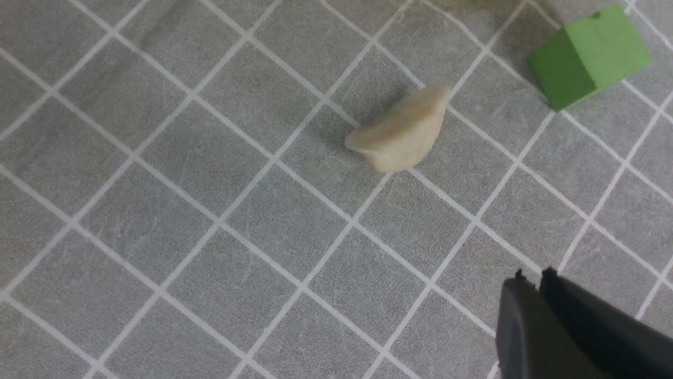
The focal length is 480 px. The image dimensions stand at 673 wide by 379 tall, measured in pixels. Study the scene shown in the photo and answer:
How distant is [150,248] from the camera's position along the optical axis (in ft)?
0.71

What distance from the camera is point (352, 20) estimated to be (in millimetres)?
250

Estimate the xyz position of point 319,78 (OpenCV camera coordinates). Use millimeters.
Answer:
(-9, -60, 243)

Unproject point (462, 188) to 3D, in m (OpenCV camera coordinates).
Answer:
(0.064, -0.004, 0.243)

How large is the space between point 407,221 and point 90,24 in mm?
181

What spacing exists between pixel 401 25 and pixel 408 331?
0.517 ft

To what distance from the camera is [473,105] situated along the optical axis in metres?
0.25

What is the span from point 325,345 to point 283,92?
12.4 cm

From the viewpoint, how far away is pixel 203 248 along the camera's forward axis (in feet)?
0.72

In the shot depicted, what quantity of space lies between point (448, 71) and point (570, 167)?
0.270 feet

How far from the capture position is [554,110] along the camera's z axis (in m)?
0.26

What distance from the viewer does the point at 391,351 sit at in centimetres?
22.5

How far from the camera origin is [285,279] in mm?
223

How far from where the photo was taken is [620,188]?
0.837ft

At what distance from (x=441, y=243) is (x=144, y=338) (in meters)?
0.14

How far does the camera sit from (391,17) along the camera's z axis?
25.4 cm

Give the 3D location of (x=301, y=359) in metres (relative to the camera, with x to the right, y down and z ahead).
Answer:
(-0.016, 0.075, 0.218)

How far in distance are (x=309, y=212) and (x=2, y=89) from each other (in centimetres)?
15.3
